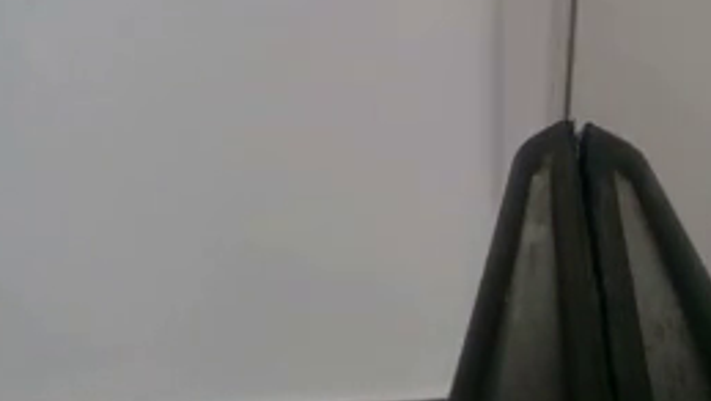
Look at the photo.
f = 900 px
**Question:** What's the distance from my viewpoint to pixel (x=179, y=39)? Don't use digits.
**Answer:** seven hundred three millimetres

**Question:** Can you tell me whether pixel (x=281, y=124) or pixel (x=591, y=70) is closer to the camera?
**Answer:** pixel (x=591, y=70)

**Question:** What's the range from the camera to pixel (x=286, y=94)? Don't use digits.
**Answer:** seven hundred twenty-eight millimetres

**Question:** How far is pixel (x=484, y=174) from where the picture was taken? Don't use digits.
**Answer:** seven hundred seventy-two millimetres

